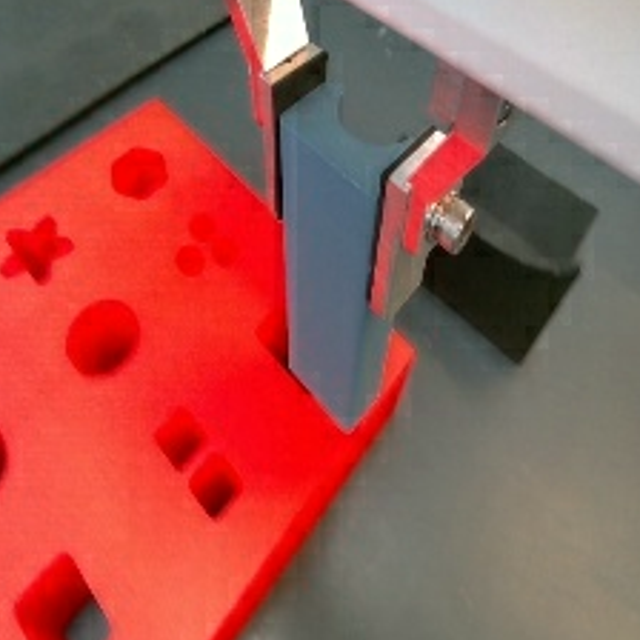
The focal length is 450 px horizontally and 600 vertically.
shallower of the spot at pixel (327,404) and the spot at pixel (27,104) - The spot at pixel (327,404).
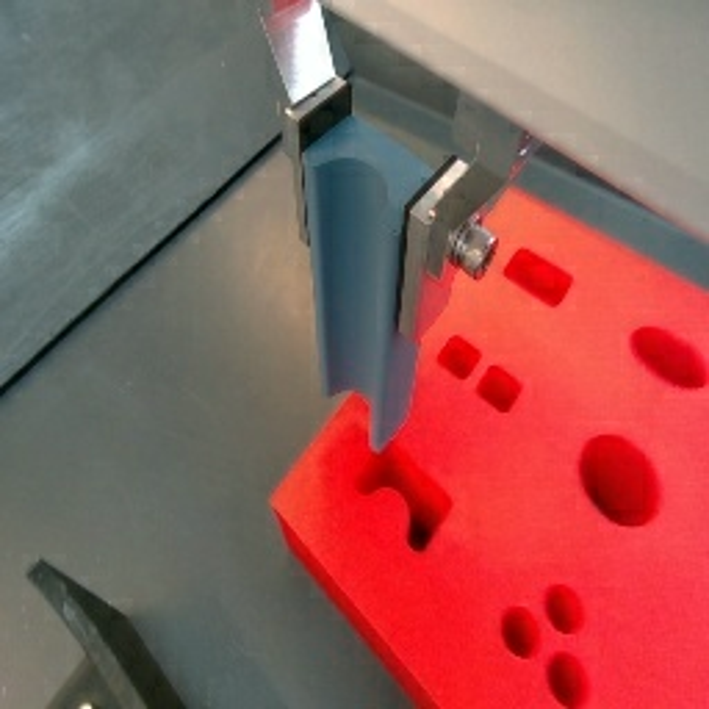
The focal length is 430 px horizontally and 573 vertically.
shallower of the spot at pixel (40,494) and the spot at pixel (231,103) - The spot at pixel (40,494).
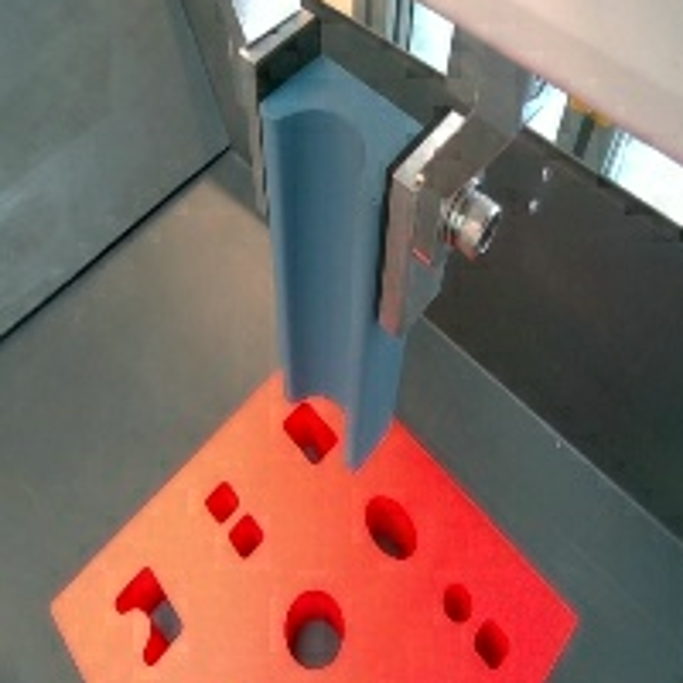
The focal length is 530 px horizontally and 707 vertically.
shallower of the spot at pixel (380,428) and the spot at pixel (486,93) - The spot at pixel (486,93).
